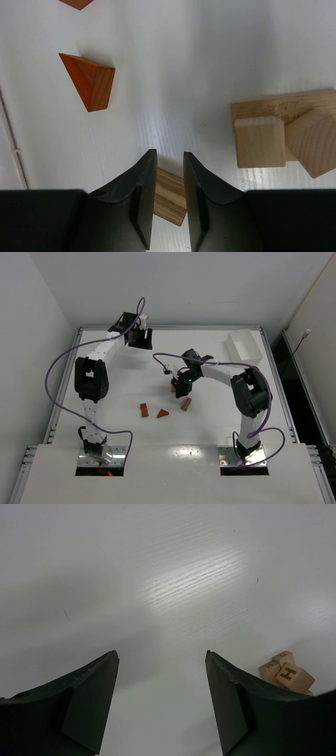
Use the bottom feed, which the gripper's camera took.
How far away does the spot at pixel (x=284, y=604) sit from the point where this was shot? 0.294 metres
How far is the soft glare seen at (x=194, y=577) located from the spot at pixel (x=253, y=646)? 0.131 metres
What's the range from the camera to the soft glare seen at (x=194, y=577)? 0.260 metres
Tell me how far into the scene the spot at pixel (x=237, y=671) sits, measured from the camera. 0.101 metres
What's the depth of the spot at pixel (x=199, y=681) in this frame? 0.287 metres
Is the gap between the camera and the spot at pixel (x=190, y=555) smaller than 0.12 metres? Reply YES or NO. NO
